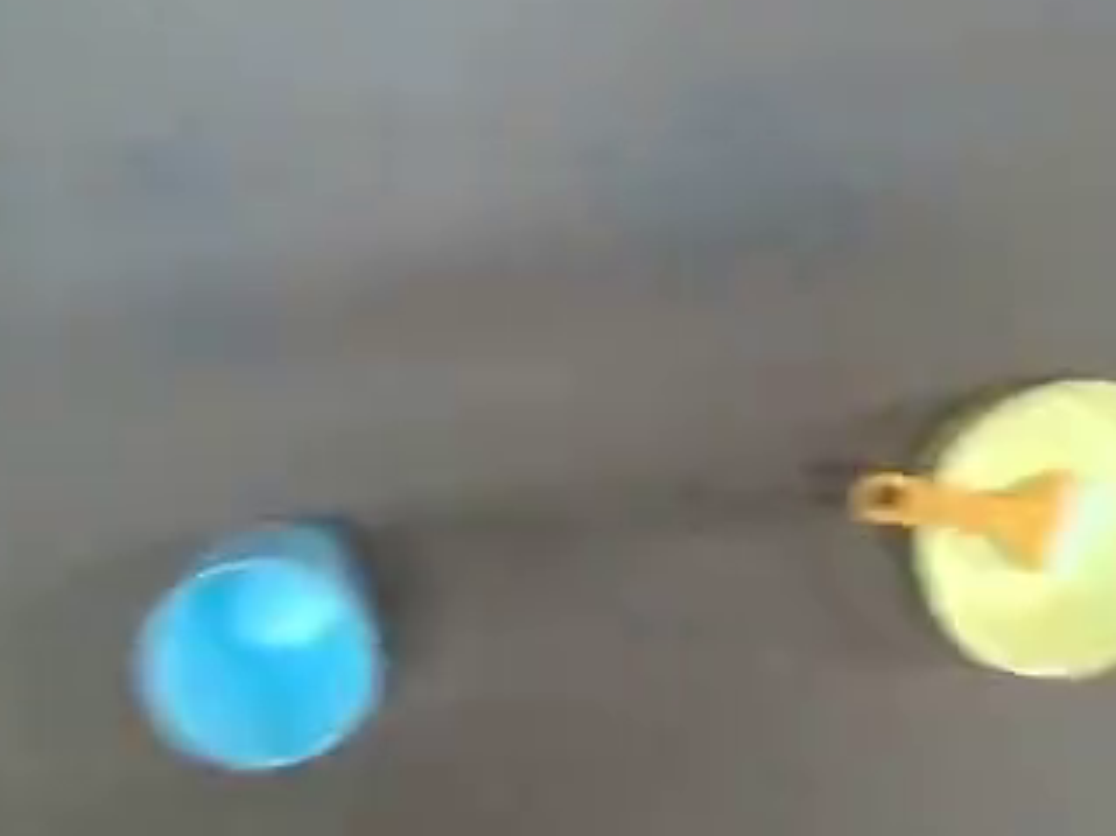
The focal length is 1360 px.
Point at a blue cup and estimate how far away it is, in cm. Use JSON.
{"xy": [257, 659], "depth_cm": 53.0}
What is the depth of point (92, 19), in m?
0.476
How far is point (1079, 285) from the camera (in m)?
0.533
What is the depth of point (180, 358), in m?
0.510
